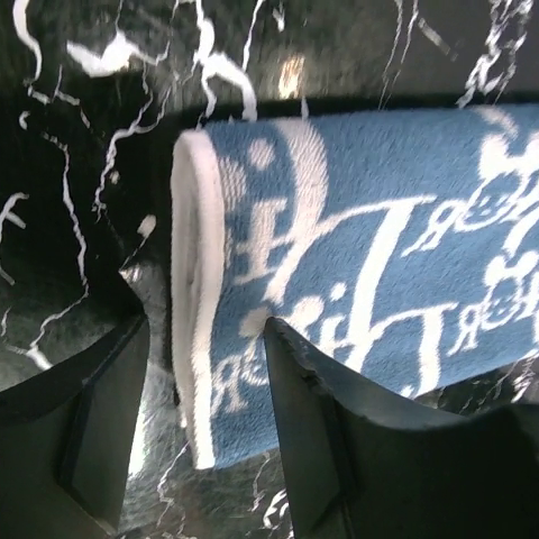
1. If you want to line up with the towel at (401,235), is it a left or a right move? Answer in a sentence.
From the hand's current position, the towel is to the right.
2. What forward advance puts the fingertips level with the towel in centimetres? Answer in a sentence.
To be level with the towel, the gripper must still advance 2.3 cm.
